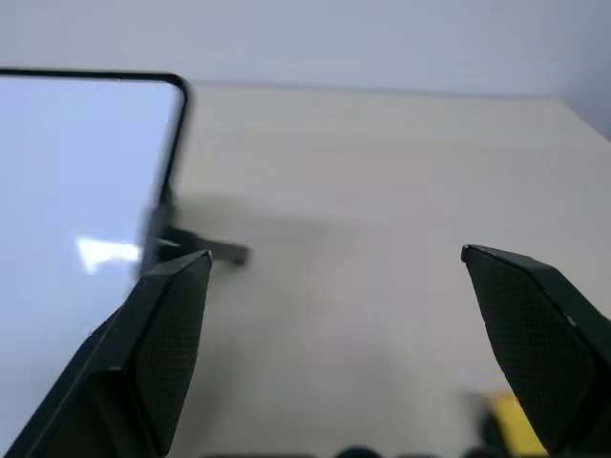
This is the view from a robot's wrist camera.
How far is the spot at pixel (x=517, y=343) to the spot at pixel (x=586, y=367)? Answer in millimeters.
18 millimeters.

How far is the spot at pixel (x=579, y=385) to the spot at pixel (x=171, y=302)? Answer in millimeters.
73 millimeters.

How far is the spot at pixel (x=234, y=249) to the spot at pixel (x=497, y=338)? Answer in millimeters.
185 millimeters.

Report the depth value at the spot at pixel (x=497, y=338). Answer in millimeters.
87 millimeters.

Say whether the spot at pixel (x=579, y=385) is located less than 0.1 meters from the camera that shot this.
Yes.

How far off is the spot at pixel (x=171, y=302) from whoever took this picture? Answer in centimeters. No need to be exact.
7 centimeters.

